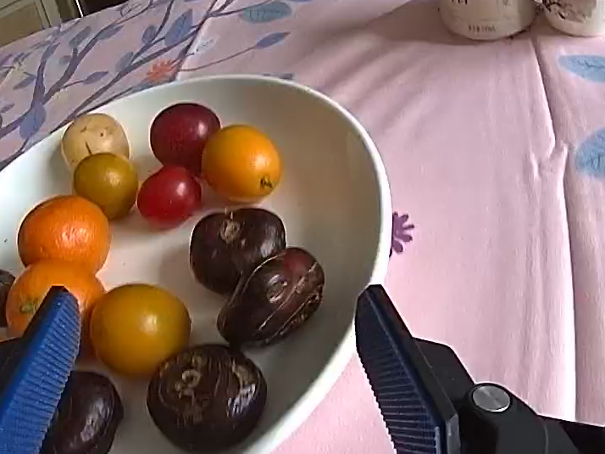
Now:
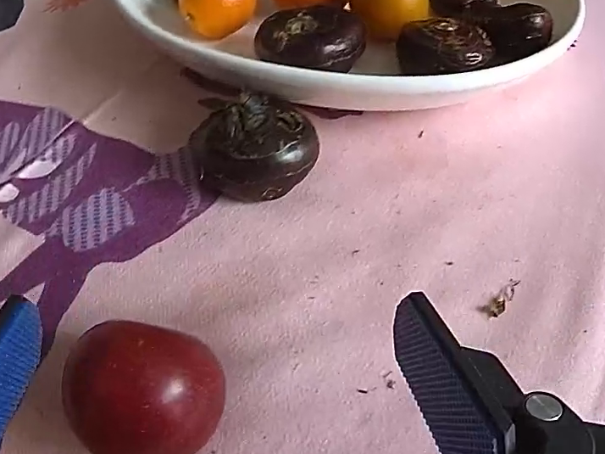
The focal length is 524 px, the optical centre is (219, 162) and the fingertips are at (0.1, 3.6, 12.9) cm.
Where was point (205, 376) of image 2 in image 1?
out of view
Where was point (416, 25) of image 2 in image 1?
[164, 374]
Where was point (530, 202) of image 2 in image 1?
out of view
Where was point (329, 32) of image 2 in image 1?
[66, 428]
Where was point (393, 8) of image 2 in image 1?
[137, 350]
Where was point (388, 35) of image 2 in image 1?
[143, 383]
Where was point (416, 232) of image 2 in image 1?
out of view
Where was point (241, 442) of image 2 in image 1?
out of view
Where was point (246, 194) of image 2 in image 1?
out of view
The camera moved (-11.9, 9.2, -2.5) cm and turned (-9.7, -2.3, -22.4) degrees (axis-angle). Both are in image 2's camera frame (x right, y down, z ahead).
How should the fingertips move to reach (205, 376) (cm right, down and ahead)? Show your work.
Same point in image 1: out of view, so can't triangulate
Depth by eye: about 11.7 cm
Right of the camera: about -0.3 cm
Down from the camera: about 5.1 cm
From the fingertips = (right, down, depth) - fingertips = (-0.3, 5.1, 11.7) - (0.1, 3.6, 12.9) = (-0.4, 1.5, -1.2) cm
Between the fingers? maybe
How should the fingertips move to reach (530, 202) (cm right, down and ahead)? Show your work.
Same point in image 1: out of view, so can't triangulate
Depth by eye: about 17.1 cm
Right of the camera: about 11.7 cm
Down from the camera: about 1.5 cm
From the fingertips = (right, down, depth) - fingertips = (11.7, 1.5, 17.1) - (0.1, 3.6, 12.9) = (11.6, -2.1, 4.2) cm
Between the fingers? no
